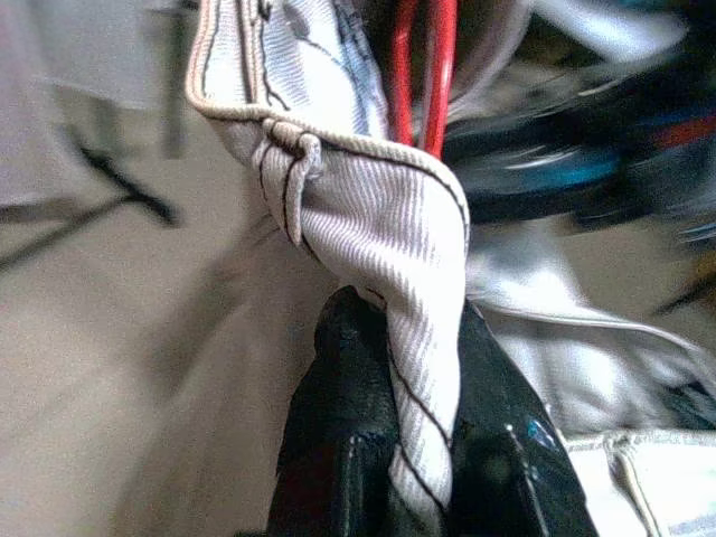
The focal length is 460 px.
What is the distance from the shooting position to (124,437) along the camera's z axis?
78.5 cm

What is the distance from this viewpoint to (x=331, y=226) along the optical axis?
0.224ft

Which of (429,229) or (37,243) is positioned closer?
(429,229)

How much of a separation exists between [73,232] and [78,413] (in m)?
0.363

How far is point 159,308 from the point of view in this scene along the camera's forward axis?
0.887m

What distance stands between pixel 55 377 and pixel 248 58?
0.906 meters

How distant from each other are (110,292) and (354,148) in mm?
947

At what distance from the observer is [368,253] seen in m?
0.063

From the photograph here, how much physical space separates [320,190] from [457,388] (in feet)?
0.114

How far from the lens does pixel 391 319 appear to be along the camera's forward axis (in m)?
0.060

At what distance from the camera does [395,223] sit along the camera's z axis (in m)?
0.061

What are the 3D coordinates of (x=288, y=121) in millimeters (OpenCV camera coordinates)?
(-11, -24, 72)

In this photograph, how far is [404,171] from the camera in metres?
0.060

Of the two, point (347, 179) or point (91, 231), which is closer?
point (347, 179)

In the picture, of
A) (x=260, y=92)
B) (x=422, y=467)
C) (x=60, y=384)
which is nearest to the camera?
(x=422, y=467)

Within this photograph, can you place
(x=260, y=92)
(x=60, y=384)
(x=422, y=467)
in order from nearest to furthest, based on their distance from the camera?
(x=422, y=467), (x=260, y=92), (x=60, y=384)

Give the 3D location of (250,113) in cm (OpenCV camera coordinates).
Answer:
(-1.9, -2.7, 7.7)

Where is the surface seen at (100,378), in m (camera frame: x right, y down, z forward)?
(-0.468, 0.195, 0.812)

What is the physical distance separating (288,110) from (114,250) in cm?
97.1

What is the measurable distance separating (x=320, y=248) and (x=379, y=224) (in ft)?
0.037

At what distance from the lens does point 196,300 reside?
911 millimetres

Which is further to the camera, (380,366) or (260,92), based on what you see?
(260,92)

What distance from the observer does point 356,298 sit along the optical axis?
2.69 inches
